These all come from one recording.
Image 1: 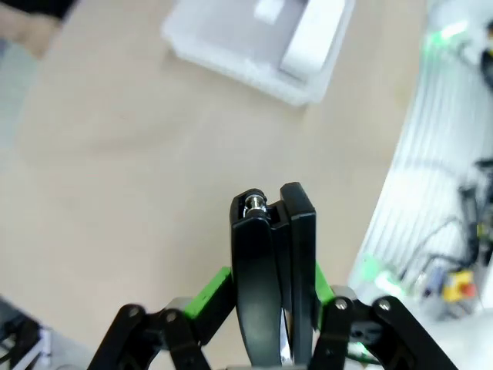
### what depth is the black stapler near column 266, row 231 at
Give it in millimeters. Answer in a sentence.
Relative to the camera, the black stapler near column 266, row 231 sits at a depth of 110 millimetres.

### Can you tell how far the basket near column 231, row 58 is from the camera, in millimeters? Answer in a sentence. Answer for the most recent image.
The basket near column 231, row 58 appears at a camera distance of 301 millimetres.

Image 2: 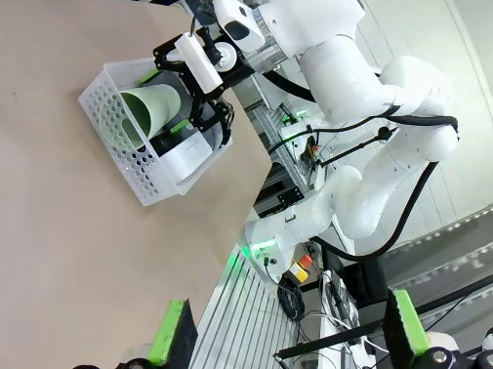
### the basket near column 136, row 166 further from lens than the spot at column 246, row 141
no

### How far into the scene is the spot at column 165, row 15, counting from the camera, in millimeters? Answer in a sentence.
The spot at column 165, row 15 is at a depth of 893 millimetres.

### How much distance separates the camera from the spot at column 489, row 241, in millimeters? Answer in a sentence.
Looking through the camera, the spot at column 489, row 241 is about 2667 millimetres away.

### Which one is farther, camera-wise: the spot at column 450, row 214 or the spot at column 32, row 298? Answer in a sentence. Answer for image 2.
Out of the spot at column 450, row 214 and the spot at column 32, row 298, the one further from the camera is the spot at column 450, row 214.

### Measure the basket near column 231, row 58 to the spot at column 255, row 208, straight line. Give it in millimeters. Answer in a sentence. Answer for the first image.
The 3D distance between the basket near column 231, row 58 and the spot at column 255, row 208 comes to 245 millimetres.

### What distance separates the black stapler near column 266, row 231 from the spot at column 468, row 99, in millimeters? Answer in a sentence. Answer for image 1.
The direct distance between the black stapler near column 266, row 231 and the spot at column 468, row 99 works out to 847 millimetres.

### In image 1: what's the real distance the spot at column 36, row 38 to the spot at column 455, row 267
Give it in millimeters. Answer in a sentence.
Measured point to point, the spot at column 36, row 38 and the spot at column 455, row 267 are 1073 millimetres apart.

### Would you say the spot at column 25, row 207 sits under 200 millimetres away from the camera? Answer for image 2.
no

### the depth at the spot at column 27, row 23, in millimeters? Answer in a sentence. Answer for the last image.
The estimated depth of the spot at column 27, row 23 from the camera is 421 millimetres.

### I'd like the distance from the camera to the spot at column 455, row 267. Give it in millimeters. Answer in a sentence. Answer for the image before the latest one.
From the lens, the spot at column 455, row 267 is about 596 millimetres away.

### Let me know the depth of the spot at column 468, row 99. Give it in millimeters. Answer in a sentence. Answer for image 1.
The scene depth at the spot at column 468, row 99 is 598 millimetres.

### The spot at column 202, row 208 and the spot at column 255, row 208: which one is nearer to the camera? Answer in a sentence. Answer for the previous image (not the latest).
From the camera's viewpoint, the closer of the spot at column 202, row 208 and the spot at column 255, row 208 is the spot at column 255, row 208.

